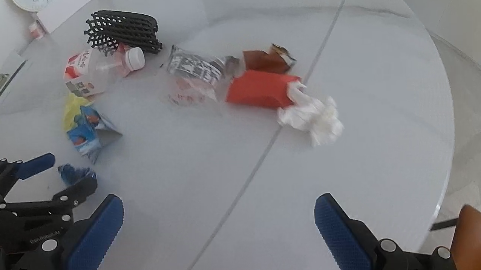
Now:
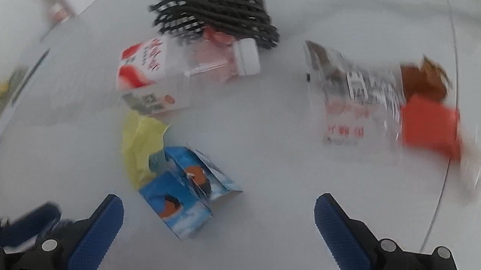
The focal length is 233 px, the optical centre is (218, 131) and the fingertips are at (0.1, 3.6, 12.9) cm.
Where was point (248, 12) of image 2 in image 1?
[139, 31]
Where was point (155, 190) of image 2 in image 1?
[75, 132]
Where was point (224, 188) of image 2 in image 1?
[106, 126]
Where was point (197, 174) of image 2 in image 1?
[93, 119]
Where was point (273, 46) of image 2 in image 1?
[158, 51]
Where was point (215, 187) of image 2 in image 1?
[100, 124]
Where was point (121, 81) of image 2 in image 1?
[66, 75]
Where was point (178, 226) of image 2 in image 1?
[82, 149]
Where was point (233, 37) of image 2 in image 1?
[131, 47]
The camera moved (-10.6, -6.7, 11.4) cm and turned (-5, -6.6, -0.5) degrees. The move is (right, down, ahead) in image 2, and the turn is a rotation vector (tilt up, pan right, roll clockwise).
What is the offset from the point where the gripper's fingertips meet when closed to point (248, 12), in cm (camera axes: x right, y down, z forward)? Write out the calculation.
Same point in image 1: (139, 31)
Lens distortion: too large to triangulate
Depth by eye ≈ 18.7 cm
Right of the camera ≈ 2.7 cm
Down from the camera ≈ -10.6 cm
Offset = (right, down, depth) - fingertips = (2.7, -10.6, 18.7) - (0.1, 3.6, 12.9) = (2.6, -14.2, 5.8) cm
Would closing now pinch that exact spot? no
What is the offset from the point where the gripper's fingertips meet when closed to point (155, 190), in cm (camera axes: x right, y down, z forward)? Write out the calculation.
Same point in image 1: (75, 132)
Lens distortion: large, but it mostly cancels out here
Without the rotation = (75, 132) rotated by (5, 6.6, 0.5) degrees = (109, 111)
Shift in y = 111 - 190 = -79 px
Pixels from centre = 111 - 131 = -20 px
Depth = (focal length * move down - pixels from centre * move ahead) / shift = (233 * (-6.7) - (-20) * 11.4) / (-79) = (-1561.1 - (-228)) / (-79) = -1333.1 / (-79) = 16.9 cm
Right of the camera ≈ -4.7 cm
Down from the camera ≈ 4.5 cm
Offset = (right, down, depth) - fingertips = (-4.7, 4.5, 16.9) - (0.1, 3.6, 12.9) = (-4.8, 0.9, 4.0) cm
Would closing now pinch that exact spot? no
